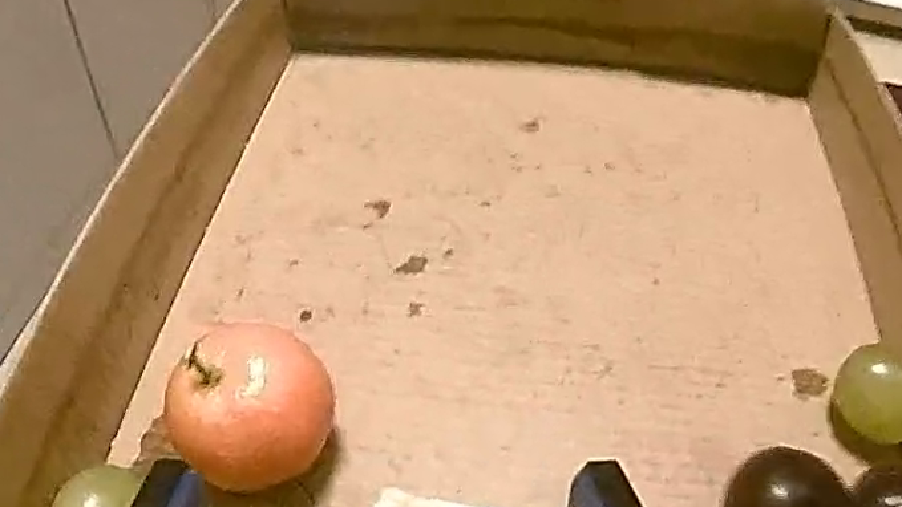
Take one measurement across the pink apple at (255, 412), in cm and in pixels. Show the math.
Actual size ~ 3.5 cm
Endpoints: (190, 350), (313, 468)
Apparent size = sqrt((313 - 190)**2 + (468 - 350)**2) = 170 px
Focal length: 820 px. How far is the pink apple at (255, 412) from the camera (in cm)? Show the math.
Distance = focal length * actual size / apparent size = 820 * 3.5 / 170 = 16.9 cm
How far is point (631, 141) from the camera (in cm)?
25.3
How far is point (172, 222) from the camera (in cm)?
21.9
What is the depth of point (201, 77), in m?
0.236
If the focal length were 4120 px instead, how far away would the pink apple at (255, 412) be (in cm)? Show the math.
Distance = focal length * actual size / apparent size = 4120 * 3.5 / 170 = 84.8 cm
